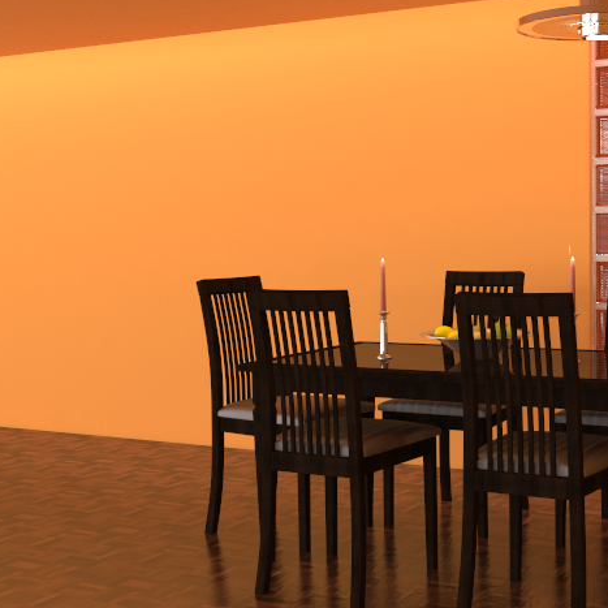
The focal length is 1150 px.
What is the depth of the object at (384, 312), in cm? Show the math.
Edge pixels: (383, 258), (383, 363)
Real size: about 30.2 cm
Apparent size = 363 - 258 = 105 px
Depth = focal length * real size / apparent size = 1150 * 30.2 / 105 = 330.8 cm
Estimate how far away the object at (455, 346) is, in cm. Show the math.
Edge pixels: (424, 337), (510, 330)
Real size: about 24.5 cm
Apparent size = sqrt((510 - 424)^2 + (337 - 330)^2) = 86 px
Depth = focal length * real size / apparent size = 1150 * 24.5 / 86 = 327.6 cm
